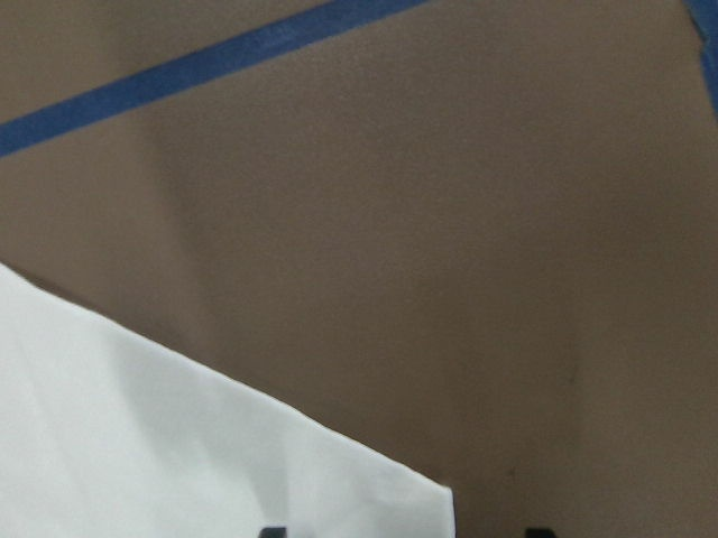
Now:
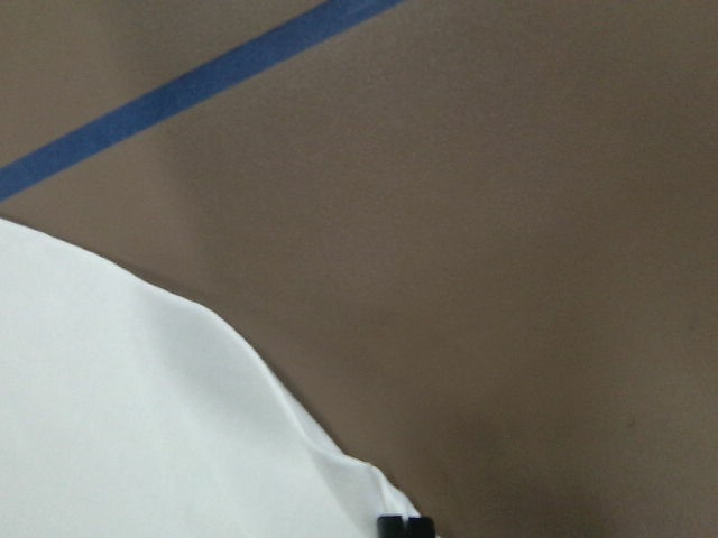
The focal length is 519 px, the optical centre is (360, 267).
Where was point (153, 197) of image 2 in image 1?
[56, 206]
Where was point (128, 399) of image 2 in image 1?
[9, 412]
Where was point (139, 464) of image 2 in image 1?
[15, 481]
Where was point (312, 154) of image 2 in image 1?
[221, 178]
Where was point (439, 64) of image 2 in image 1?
[350, 104]
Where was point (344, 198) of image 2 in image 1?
[249, 225]
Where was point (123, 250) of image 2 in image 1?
[21, 257]
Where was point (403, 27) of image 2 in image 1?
[318, 65]
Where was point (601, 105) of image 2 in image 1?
[500, 159]
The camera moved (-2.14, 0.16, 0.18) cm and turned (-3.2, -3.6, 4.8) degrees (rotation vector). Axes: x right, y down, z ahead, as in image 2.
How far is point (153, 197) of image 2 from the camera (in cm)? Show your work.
In image 1: (56, 206)
Lens distortion: small
Corrected for the turn = (56, 206) rotated by (3.2, 3.6, -4.8) degrees = (91, 203)
Shift in x = 91 - 153 = -62 px
Pixels from centre = 91 - 360 = -269 px
Depth = (focal length * move right - pixels from centre * move ahead) / shift = (519 * (-2.14) - (-269) * 0.18) / (-62) = (-1110.66 - (-48.42)) / (-62) = -1062.24 / (-62) = 17.1 cm
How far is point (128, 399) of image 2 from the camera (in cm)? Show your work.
In image 1: (9, 412)
Lens distortion: small
Corrected for the turn = (9, 412) rotated by (3.2, 3.6, -4.8) degrees = (71, 402)
Shift in x = 71 - 128 = -57 px
Pixels from centre = 71 - 360 = -289 px
Depth = (focal length * move right - pixels from centre * move ahead) / shift = (519 * (-2.14) - (-289) * 0.18) / (-57) = (-1110.66 - (-52.02)) / (-57) = -1058.64 / (-57) = 18.6 cm
